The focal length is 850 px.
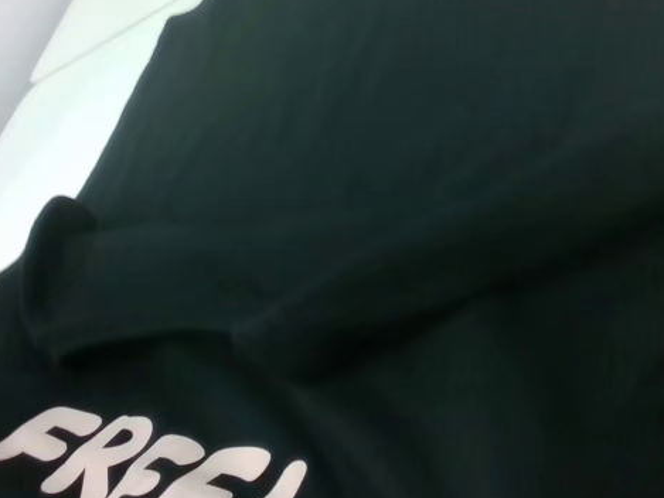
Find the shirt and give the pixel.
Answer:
(422,215)

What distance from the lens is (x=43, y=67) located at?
93.7 cm

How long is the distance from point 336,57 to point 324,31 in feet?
0.108

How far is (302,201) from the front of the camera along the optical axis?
15.95 inches

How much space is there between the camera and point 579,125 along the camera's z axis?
1.004 feet

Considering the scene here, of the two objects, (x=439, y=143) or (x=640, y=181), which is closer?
(x=640, y=181)

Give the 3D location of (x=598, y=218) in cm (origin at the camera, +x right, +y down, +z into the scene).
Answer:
(8.3, -1.0, 27.1)

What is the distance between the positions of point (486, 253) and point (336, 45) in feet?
0.690

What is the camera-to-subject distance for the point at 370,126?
0.402m

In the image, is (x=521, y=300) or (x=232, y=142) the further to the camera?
(x=232, y=142)

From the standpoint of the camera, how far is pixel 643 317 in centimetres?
24.9

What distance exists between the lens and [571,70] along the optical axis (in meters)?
0.327

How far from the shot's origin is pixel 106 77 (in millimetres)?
750

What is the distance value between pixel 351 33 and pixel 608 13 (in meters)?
0.162

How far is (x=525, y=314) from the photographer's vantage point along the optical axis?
0.276m

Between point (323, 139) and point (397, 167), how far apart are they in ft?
0.209

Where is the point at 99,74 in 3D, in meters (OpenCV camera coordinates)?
(-0.209, -0.157, 0.770)

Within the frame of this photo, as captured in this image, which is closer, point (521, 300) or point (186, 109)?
point (521, 300)
